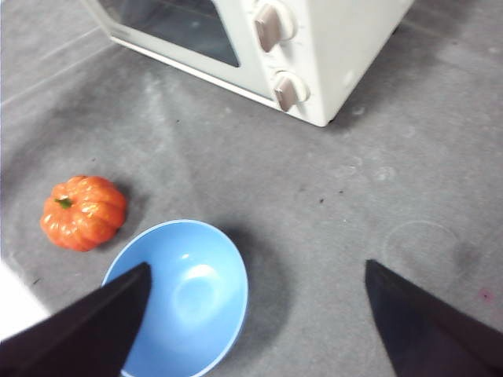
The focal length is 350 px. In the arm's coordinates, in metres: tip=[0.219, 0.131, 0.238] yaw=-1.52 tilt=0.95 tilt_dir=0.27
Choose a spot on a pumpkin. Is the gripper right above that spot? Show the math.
Pumpkin: at (82, 213)
Spot straight below the gripper: (326, 350)
Gap right in the image ~ -0.231 m
Gap up in the image ~ 0.127 m
Image right, in the arm's axes = (cos(yaw), sin(yaw)) = (cos(-1.52), sin(-1.52)) = (0.051, -0.999)
Image up, in the arm's axes = (-sin(yaw), cos(yaw)) = (0.999, 0.051)
Move = gap right * image right + gap up * image up = -0.231 * (0.051, -0.999) + 0.127 * (0.999, 0.051) = (0.115, 0.237) m
Goal = tip + move = (0.219, 0.131) + (0.115, 0.237) = (0.334, 0.368) m
Length of the move = sqrt(0.115**2 + 0.237**2) = 0.263 m
Lined up (within 0.02 m)? 0.263 >= 0.02, so no
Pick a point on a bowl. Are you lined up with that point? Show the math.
Bowl: at (189, 295)
Spot straight below the gripper: (326, 350)
Gap right in the image ~ -0.127 m
Gap up in the image ~ 0.049 m
Image right, in the arm's axes = (cos(yaw), sin(yaw)) = (cos(-1.52), sin(-1.52)) = (0.051, -0.999)
Image up, in the arm's axes = (-sin(yaw), cos(yaw)) = (0.999, 0.051)
Move = gap right * image right + gap up * image up = -0.127 * (0.051, -0.999) + 0.049 * (0.999, 0.051) = (0.042, 0.129) m
Goal = tip + move = (0.219, 0.131) + (0.042, 0.129) = (0.261, 0.260) m
Length of the move = sqrt(0.042**2 + 0.129**2) = 0.136 m
Lined up (within 0.02 m)? 0.136 >= 0.02, so no
